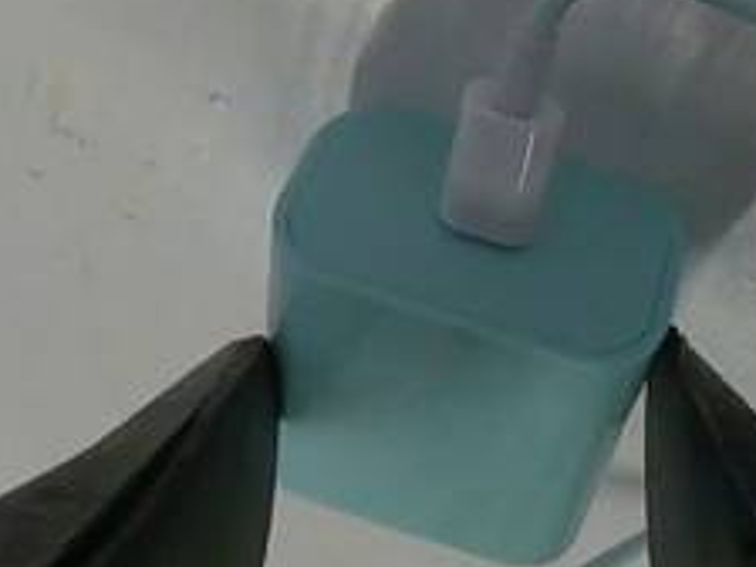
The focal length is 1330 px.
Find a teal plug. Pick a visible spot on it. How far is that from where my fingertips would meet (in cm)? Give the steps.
Where the fingertips would meet: at (458, 378), depth ≈ 14.9 cm
Teal plug: at (460, 369), depth ≈ 13.2 cm
Ahead = object depth − fingertip depth = 13.2 − 14.9 = -1.7 cm
Right of the fingertips ≈ 0.1 cm
Down from the fingertips ≈ -0.3 cm
Distance = √(ahead² + right² + down²) = √((-1.7)² + 0.1² + (-0.3)²) = 1.7 cm
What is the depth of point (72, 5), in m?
0.150
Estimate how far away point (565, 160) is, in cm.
14.3
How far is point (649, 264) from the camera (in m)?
0.134
